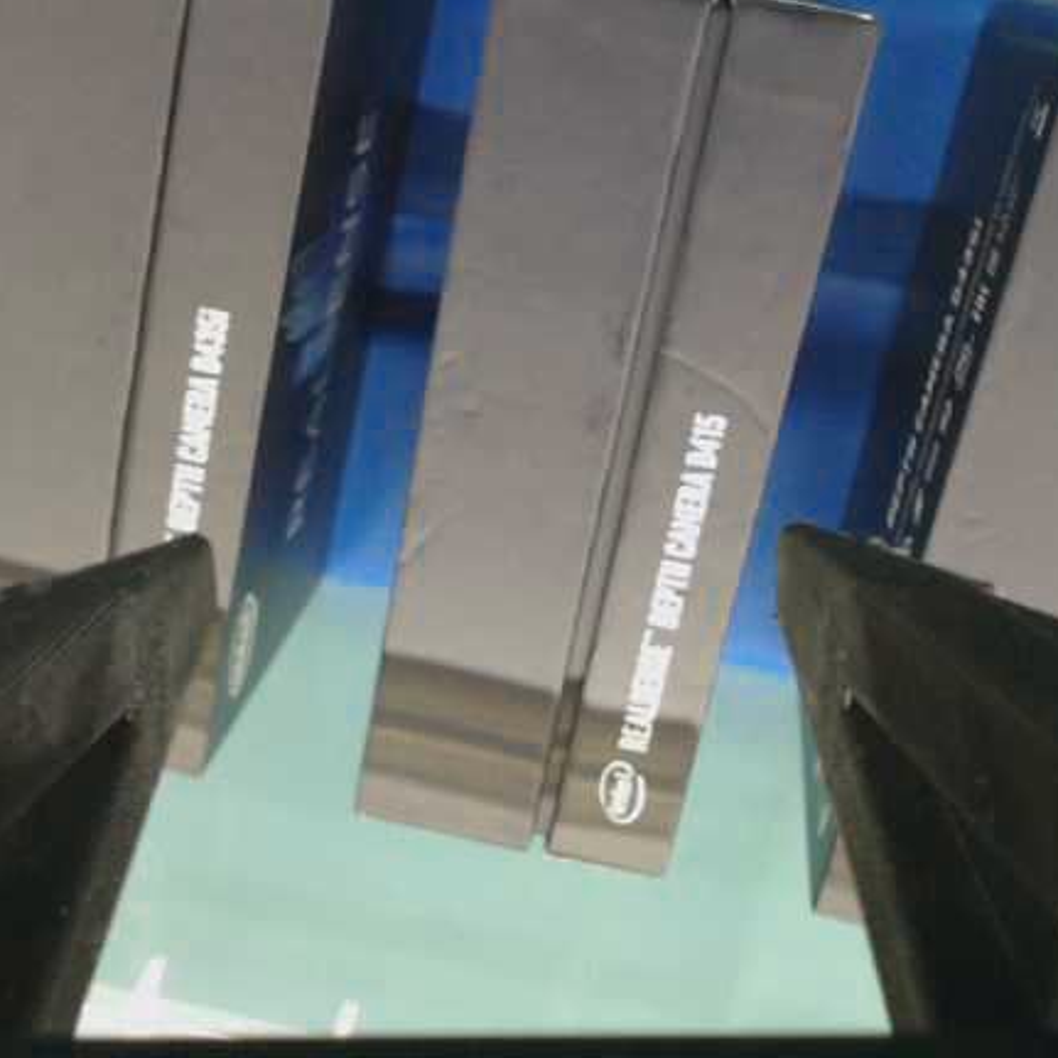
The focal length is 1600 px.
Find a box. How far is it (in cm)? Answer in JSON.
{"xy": [794, 69], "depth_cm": 22.4}
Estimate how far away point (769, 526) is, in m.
0.348
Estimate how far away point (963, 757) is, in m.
0.111
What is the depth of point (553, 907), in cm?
40.0
